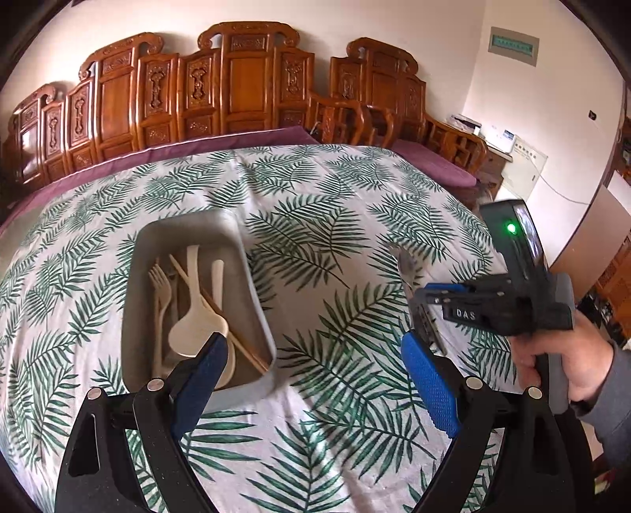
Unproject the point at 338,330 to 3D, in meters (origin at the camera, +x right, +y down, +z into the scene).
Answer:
(0.024, 0.061, 0.237)

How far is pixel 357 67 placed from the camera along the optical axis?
1012 millimetres

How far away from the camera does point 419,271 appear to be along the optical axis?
0.314m

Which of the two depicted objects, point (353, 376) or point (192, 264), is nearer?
point (353, 376)

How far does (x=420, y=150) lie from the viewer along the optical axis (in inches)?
45.21

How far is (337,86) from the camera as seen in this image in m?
1.057

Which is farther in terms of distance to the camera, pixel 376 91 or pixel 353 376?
pixel 376 91

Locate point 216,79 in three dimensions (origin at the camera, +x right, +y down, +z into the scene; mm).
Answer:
(-477, -912, 832)

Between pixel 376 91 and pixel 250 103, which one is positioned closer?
pixel 250 103

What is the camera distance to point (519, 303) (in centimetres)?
13.7

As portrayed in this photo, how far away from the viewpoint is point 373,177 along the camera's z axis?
513mm

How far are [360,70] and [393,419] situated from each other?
153.5cm

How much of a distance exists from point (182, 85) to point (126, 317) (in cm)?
121.1

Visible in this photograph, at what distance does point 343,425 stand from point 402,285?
0.601ft

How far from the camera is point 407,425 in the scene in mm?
171

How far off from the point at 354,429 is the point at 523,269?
0.183 m

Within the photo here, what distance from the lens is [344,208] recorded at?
39.7cm
